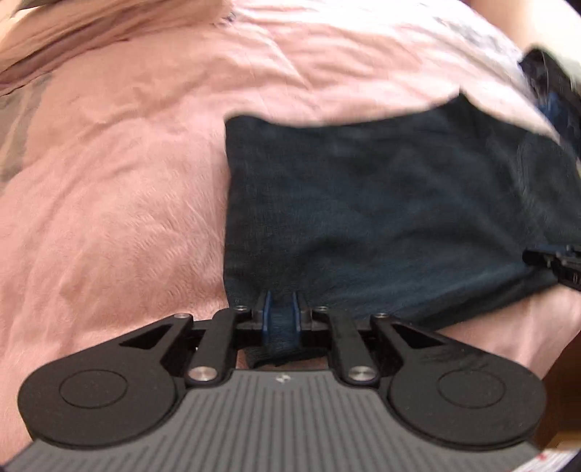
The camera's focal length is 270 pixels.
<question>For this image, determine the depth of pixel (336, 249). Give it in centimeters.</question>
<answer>19.6 cm</answer>
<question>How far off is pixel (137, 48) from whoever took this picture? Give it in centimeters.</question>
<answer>35.6 cm</answer>
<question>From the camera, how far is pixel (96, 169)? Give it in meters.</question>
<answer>0.239 m</answer>
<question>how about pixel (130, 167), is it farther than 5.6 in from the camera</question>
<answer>Yes</answer>
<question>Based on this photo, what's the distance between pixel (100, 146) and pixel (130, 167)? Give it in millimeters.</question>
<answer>83 mm</answer>
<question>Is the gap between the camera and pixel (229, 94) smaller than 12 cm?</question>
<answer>No</answer>
